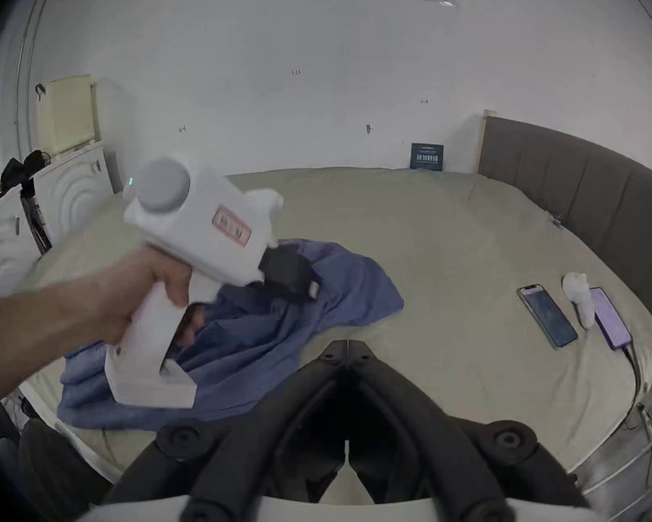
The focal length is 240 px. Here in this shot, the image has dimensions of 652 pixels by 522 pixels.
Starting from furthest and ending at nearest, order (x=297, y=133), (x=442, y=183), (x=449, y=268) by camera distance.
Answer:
(x=297, y=133)
(x=442, y=183)
(x=449, y=268)

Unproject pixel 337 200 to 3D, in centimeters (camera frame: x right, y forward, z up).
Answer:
(3.2, 67.9, 18.0)

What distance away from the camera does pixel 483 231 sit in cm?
48.6

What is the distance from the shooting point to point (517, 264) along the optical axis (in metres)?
0.38

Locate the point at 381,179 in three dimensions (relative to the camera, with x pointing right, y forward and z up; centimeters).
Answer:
(21.3, 85.0, 31.2)

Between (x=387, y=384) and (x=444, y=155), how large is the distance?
1.26 metres

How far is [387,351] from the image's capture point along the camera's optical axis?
292mm

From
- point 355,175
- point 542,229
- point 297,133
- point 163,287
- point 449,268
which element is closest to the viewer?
point 163,287

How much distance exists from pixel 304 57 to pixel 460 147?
2.955ft

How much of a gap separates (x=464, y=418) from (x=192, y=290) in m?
0.31

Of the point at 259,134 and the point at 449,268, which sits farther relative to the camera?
the point at 259,134

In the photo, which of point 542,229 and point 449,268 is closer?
point 449,268

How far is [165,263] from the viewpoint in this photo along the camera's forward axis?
13.8cm

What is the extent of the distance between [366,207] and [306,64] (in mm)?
777

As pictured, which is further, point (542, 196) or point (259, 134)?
point (259, 134)

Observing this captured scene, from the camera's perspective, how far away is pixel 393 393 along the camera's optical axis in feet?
0.22

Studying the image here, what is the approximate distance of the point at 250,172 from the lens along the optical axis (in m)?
1.13

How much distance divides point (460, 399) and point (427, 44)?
1.29m

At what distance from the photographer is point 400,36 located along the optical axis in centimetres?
69.1

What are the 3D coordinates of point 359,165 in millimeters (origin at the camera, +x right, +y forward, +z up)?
(163, 1087, 472)

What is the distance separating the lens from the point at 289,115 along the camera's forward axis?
3.126 feet

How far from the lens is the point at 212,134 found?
1002 millimetres

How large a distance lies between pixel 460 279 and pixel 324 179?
649mm
